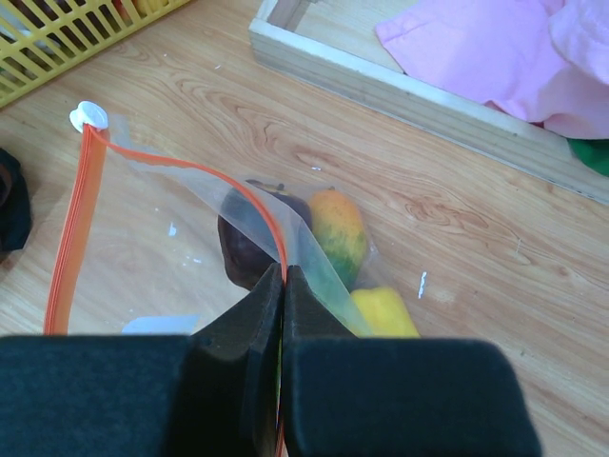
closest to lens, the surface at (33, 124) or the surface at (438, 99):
The surface at (438, 99)
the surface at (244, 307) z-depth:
10 cm
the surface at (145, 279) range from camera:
37 cm
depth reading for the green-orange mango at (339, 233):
30 cm
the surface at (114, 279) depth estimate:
37 cm
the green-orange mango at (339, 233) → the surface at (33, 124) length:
37 cm
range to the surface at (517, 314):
35 cm
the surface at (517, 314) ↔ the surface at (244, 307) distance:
34 cm
